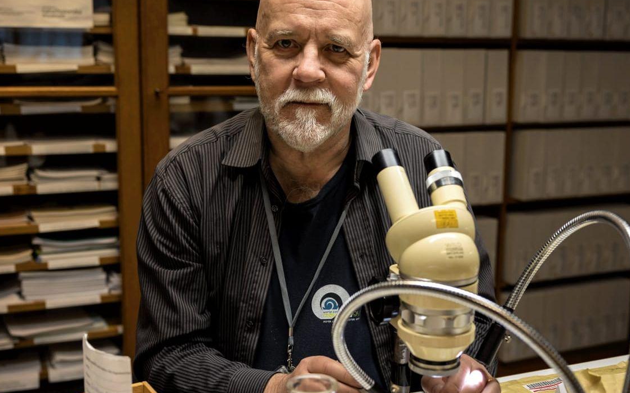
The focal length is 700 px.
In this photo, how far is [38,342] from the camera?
257 cm

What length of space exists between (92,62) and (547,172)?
203cm

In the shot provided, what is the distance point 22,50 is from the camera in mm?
2474

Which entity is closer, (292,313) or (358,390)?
(358,390)

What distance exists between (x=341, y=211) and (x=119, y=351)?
157 centimetres

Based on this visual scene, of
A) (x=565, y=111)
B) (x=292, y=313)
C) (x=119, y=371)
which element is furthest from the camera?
(x=565, y=111)

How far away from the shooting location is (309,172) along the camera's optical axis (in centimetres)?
158

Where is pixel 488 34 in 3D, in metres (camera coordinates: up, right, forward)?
(0.70, 0.75, 3.05)

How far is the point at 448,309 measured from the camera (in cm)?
84

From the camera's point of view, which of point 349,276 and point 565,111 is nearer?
point 349,276

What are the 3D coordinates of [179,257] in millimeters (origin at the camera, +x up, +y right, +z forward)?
(-126, -281, 1453)

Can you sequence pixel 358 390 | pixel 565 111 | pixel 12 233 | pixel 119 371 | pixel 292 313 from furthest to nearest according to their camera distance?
1. pixel 565 111
2. pixel 12 233
3. pixel 292 313
4. pixel 358 390
5. pixel 119 371

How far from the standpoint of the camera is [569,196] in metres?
3.28

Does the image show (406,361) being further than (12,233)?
No

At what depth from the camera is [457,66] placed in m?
3.02

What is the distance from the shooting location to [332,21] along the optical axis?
56.9 inches

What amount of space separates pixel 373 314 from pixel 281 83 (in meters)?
0.68

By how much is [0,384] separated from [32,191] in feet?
2.35

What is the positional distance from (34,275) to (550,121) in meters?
2.28

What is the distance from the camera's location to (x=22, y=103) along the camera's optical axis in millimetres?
2472

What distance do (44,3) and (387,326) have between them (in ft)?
5.71

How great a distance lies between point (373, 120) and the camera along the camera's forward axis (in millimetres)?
1721

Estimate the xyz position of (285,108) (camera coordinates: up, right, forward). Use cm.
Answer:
(18, -6, 147)
